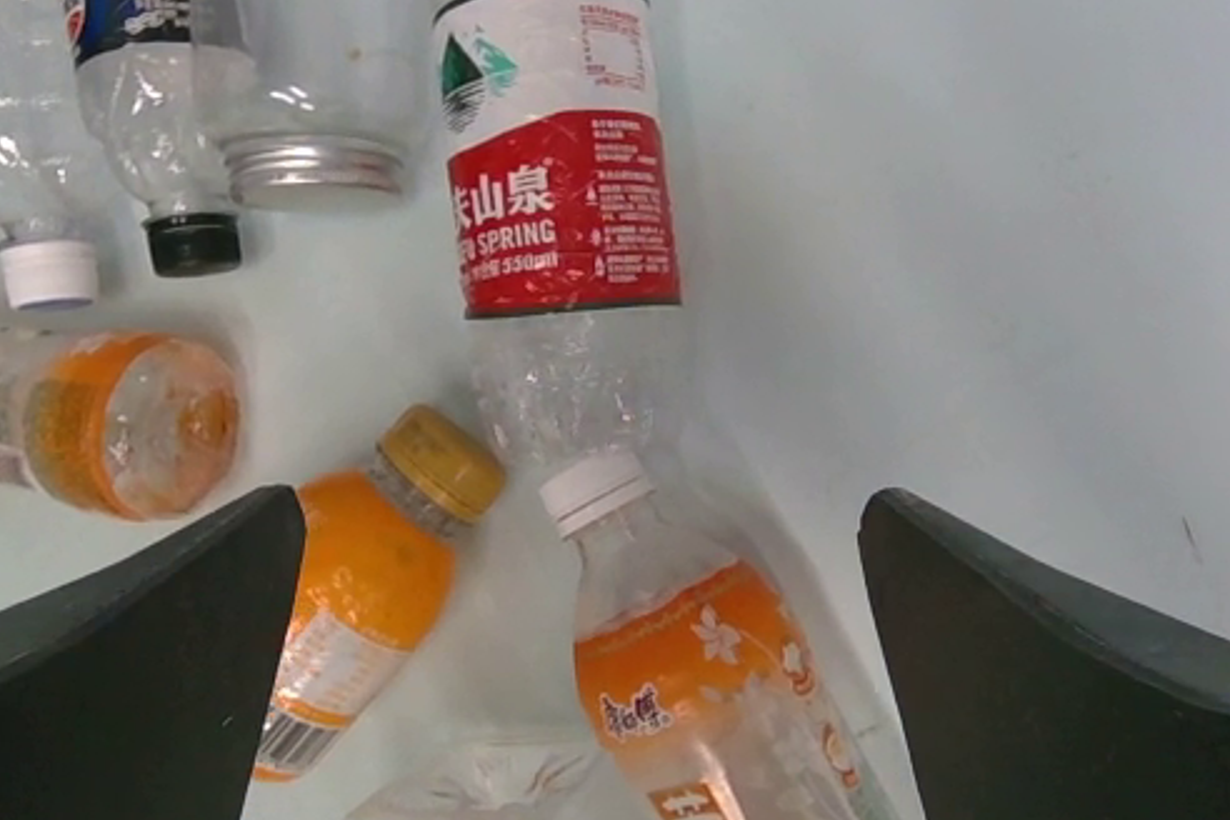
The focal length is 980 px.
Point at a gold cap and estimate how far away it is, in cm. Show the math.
Position in the image: (428, 448)
Endpoints: (400, 421), (490, 504)
Size in pixels = sqrt((490 - 400)^2 + (504 - 421)^2) = 122 px
True size: about 3.7 cm
Distance from the camera = focal length * true size / size in pixels = 980 * 3.7 / 122 = 29.7 cm
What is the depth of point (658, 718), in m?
0.245
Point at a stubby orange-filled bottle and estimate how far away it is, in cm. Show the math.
Position in the image: (383, 523)
Endpoints: (261, 778), (437, 413)
Size in pixels = sqrt((437 - 261)^2 + (778 - 413)^2) = 405 px
True size: about 12.1 cm
Distance from the camera = focal length * true size / size in pixels = 980 * 12.1 / 405 = 29.3 cm
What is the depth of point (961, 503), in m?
0.279
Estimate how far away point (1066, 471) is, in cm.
26.9
